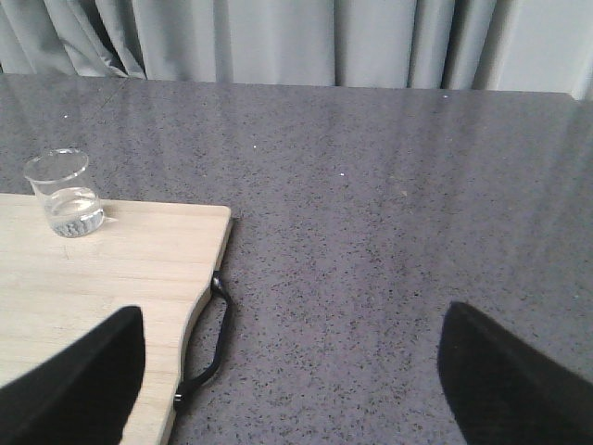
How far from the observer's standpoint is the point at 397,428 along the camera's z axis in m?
0.286

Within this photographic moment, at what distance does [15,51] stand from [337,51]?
19.42 inches

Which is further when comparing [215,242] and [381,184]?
[381,184]

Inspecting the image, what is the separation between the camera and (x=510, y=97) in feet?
2.216

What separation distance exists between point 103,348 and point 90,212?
1.102 ft

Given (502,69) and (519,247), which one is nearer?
(519,247)

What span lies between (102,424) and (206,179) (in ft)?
1.385

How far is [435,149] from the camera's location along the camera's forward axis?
0.557 meters

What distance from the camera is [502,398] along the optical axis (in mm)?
88

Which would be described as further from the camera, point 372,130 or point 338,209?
point 372,130

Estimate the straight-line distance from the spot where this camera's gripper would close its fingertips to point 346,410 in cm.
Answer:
20.4

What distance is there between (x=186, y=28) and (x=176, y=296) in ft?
1.589

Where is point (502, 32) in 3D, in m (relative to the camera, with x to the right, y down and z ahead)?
(0.291, -0.258, 0.658)

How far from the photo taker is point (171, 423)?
0.909ft

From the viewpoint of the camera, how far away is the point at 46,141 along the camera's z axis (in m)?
0.559

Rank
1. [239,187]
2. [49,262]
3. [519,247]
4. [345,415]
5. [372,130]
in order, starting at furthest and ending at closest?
1. [372,130]
2. [239,187]
3. [519,247]
4. [49,262]
5. [345,415]

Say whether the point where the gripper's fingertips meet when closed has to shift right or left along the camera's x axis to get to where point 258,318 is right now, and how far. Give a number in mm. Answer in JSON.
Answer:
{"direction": "left", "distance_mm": 32}

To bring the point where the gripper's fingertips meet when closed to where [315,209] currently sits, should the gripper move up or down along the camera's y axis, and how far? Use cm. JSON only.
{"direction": "up", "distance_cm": 3.6}

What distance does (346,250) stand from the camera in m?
0.413

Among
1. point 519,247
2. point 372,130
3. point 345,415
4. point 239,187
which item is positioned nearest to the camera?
point 345,415

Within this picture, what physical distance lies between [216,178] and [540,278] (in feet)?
1.088

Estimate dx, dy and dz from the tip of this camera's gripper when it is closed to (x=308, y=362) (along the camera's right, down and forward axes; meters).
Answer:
(0.005, 0.074, 0.204)

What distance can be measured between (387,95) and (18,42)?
1.833 ft

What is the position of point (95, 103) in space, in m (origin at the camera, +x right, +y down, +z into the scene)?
(-0.287, -0.154, 0.644)

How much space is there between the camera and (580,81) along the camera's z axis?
0.673m

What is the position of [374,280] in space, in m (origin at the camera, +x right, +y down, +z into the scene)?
(0.063, 0.057, 0.384)

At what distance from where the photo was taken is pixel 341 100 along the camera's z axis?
664 mm
